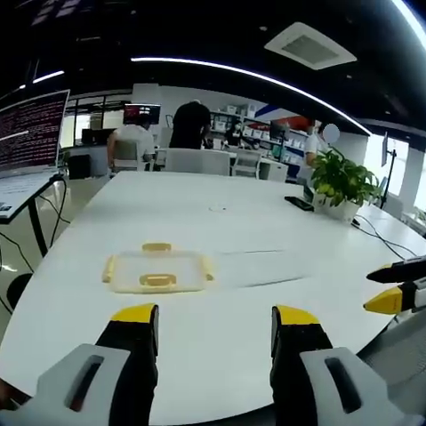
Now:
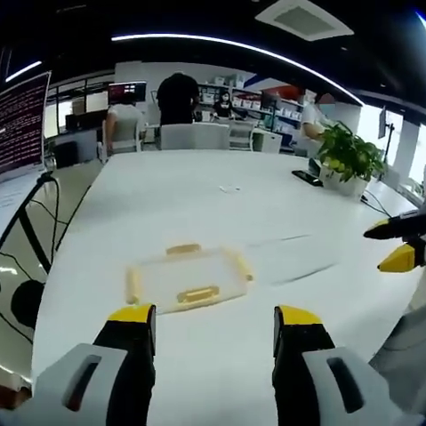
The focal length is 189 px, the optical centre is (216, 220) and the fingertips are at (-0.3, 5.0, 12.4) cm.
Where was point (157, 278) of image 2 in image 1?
[130, 267]
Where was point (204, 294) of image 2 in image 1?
[162, 281]
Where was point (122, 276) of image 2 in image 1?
[103, 263]
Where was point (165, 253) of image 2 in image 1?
[142, 248]
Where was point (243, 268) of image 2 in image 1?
[204, 267]
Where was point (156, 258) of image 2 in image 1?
[135, 253]
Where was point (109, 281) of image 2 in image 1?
[92, 264]
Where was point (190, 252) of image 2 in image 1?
[162, 250]
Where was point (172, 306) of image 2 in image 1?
[135, 288]
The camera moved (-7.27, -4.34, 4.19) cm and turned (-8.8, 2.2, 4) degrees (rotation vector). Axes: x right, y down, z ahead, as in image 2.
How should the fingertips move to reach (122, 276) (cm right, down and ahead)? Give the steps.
Same point in image 1: (103, 263)
Lens distortion: large, but it has little effect on this depth
Without the rotation = (103, 263) rotated by (8.8, -2.2, -4) degrees = (98, 242)
Parallax in y = 242 − 276 = -34 px
Pixels from centre = 242 − 220 = 22 px
Depth = (focal length × move down − pixels from centre × move ahead) ÷ parallax = (189 × (-4.34) − 22 × 4.19) ÷ (-34) = (-820.26 − 92.18) ÷ (-34) = -912.44 ÷ (-34) = 26.8 cm
Right of the camera ≈ -15.1 cm
Down from the camera ≈ 9.0 cm
Offset = (right, down, depth) − fingertips = (-15.1, 9.0, 26.8) − (-0.3, 5.0, 12.4) = (-14.8, 4.0, 14.4) cm
Between the fingers? no
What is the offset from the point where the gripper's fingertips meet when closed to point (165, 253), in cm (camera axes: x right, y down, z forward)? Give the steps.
Same point in image 1: (142, 248)
Lens distortion: too large to triangulate
Depth by eye ≈ 30.6 cm
Right of the camera ≈ -8.5 cm
Down from the camera ≈ 5.5 cm
Offset = (right, down, depth) − fingertips = (-8.5, 5.5, 30.6) − (-0.3, 5.0, 12.4) = (-8.2, 0.5, 18.2) cm
Between the fingers? no
